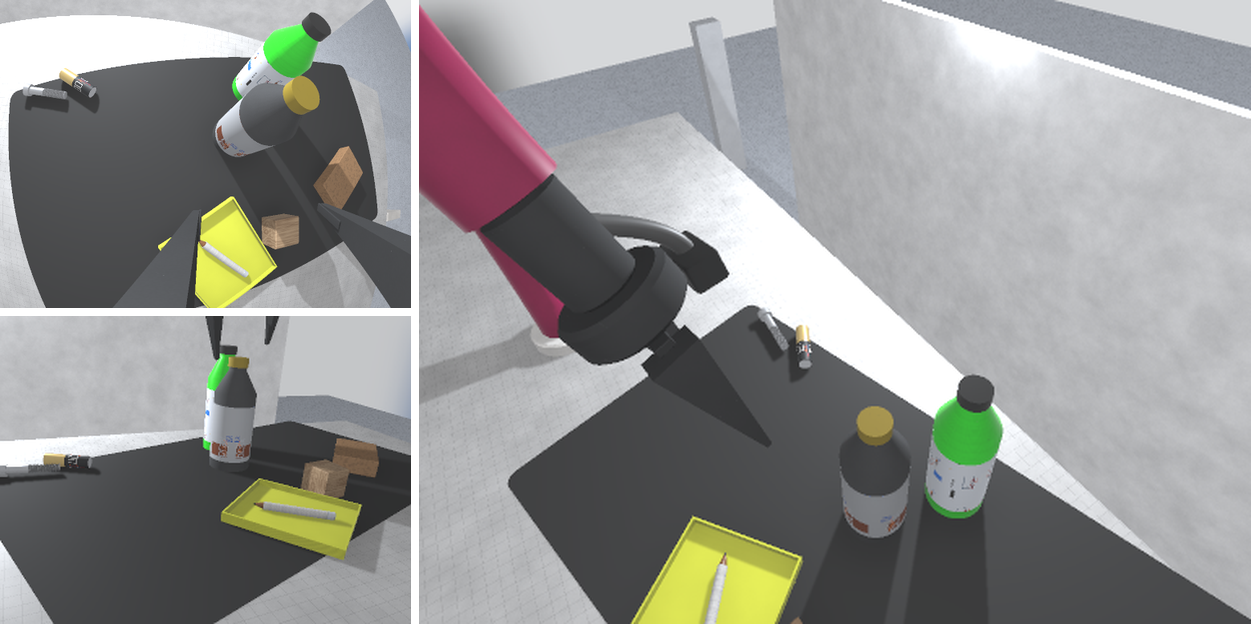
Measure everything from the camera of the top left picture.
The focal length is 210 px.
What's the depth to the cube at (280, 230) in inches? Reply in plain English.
Along the camera's viewing axis, the cube at (280, 230) is 10.5 inches out.
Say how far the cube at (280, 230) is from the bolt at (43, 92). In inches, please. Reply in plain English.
The cube at (280, 230) and the bolt at (43, 92) are 15.4 inches apart.
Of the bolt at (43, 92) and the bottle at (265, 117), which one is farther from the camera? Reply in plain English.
Of the bottle at (265, 117) and the bolt at (43, 92), the one sitting further away is the bolt.
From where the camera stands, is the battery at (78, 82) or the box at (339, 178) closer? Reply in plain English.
Of the battery at (78, 82) and the box at (339, 178), the camera is closer to the battery.
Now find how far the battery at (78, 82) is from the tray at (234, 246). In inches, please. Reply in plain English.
In the real scene, the tray at (234, 246) and the battery at (78, 82) are separated by 12.7 inches, point to point.
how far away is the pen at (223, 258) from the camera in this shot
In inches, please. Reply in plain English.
The distance from the camera to the pen at (223, 258) is 10.7 inches.
